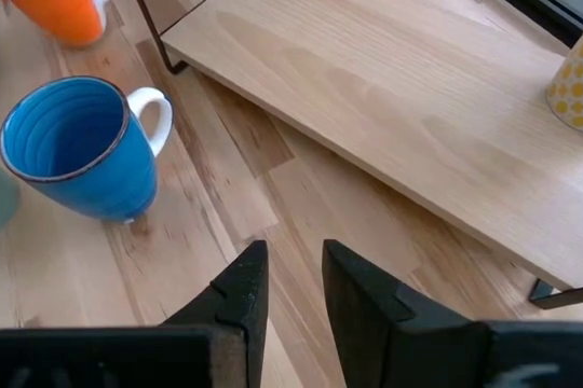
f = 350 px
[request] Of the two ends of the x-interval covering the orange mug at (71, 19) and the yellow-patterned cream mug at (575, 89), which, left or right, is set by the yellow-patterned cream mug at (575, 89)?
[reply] Right
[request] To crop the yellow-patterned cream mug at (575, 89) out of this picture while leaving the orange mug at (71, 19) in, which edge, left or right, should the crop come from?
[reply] Right
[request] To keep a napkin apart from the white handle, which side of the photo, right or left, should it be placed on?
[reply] Right
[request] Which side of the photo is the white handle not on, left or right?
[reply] Right
